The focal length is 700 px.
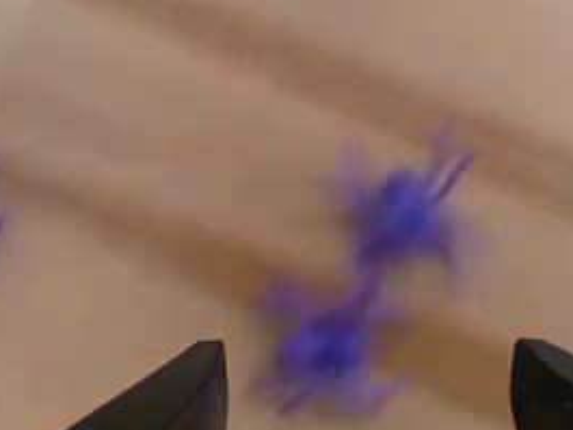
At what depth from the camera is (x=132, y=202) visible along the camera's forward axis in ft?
0.476

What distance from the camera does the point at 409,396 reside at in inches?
5.54

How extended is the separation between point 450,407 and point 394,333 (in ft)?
0.062

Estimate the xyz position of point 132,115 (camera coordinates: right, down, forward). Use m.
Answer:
(-0.031, -0.020, 0.146)

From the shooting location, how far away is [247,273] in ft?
0.471

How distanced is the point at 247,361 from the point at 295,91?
0.183 feet

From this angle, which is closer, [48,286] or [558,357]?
[558,357]

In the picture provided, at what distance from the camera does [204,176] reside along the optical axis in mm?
144

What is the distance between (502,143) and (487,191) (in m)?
0.010

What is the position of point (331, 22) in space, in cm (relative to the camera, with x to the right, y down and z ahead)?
(0.9, -3.9, 14.4)

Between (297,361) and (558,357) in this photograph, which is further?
(297,361)

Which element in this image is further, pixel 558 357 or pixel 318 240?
pixel 318 240

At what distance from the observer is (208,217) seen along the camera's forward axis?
144 millimetres

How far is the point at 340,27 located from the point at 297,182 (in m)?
0.033

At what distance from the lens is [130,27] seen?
146mm

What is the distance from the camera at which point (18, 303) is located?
0.478 ft

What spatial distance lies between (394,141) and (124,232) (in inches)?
2.29

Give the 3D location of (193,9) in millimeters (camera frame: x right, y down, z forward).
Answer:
(-19, -42, 146)

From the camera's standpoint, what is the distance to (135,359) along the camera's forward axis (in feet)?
0.473

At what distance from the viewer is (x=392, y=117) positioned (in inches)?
5.62
